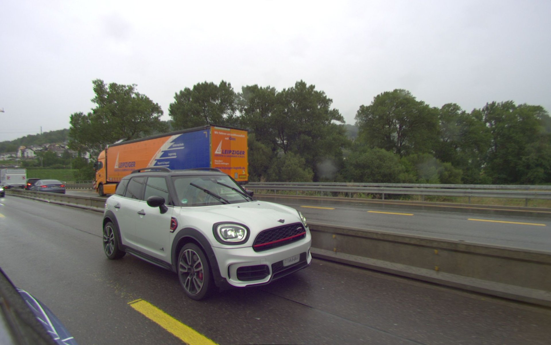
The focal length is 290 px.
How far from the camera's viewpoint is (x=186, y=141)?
1537 centimetres

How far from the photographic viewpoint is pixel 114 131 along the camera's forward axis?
68081 millimetres

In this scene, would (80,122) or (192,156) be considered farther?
(80,122)

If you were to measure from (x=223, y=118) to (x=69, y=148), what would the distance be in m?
34.5

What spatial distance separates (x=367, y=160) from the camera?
2754 inches

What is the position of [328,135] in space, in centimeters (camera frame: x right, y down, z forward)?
(1487, -919, 7466)

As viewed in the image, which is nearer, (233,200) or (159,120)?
(233,200)

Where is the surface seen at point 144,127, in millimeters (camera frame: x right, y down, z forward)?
(-28763, -9633, 65162)

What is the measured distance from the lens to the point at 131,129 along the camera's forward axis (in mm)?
73197

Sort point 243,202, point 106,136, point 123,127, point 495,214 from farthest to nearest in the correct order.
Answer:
point 106,136 → point 123,127 → point 495,214 → point 243,202

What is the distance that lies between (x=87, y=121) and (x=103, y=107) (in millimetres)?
10798

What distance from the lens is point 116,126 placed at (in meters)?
60.6

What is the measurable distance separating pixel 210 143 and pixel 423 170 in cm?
7971

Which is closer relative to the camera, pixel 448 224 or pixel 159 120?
pixel 448 224

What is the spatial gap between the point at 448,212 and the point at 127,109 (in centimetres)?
6402

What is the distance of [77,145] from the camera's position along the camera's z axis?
6547 cm

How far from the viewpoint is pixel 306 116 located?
75539mm

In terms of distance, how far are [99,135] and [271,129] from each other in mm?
41135

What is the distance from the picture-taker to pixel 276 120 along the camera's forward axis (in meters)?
68.9

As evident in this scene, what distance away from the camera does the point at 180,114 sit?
67846 millimetres

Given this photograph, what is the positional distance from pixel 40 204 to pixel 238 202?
19027mm

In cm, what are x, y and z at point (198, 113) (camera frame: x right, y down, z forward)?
(-1676, -1290, 6593)

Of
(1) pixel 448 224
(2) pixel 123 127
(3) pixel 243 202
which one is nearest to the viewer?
(3) pixel 243 202
